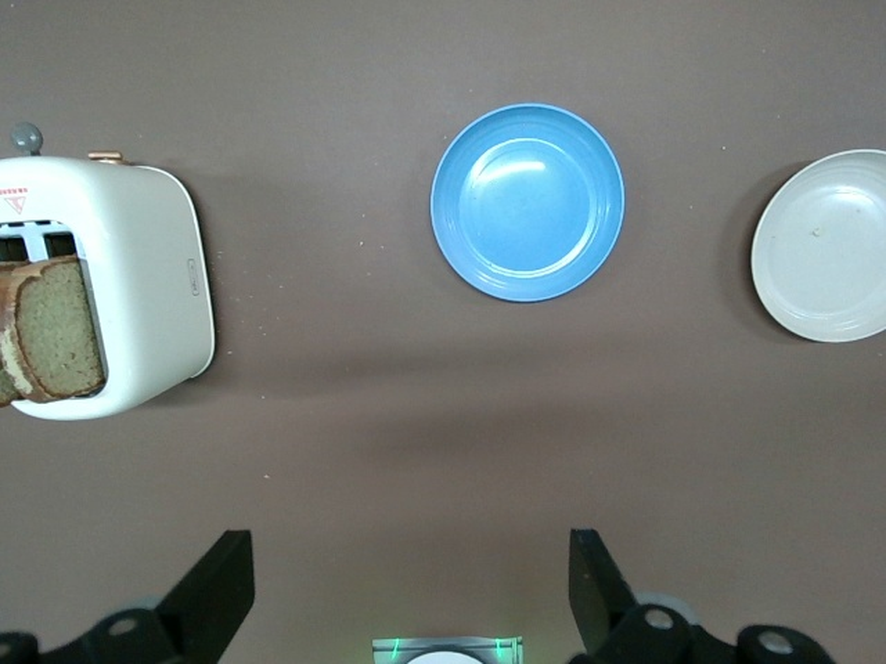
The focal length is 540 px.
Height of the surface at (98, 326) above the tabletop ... 0.159 metres
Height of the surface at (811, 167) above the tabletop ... 0.024 metres
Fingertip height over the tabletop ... 0.444 metres
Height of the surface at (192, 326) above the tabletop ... 0.059 metres
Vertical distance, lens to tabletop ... 0.591 metres
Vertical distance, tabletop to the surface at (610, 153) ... 0.021 metres
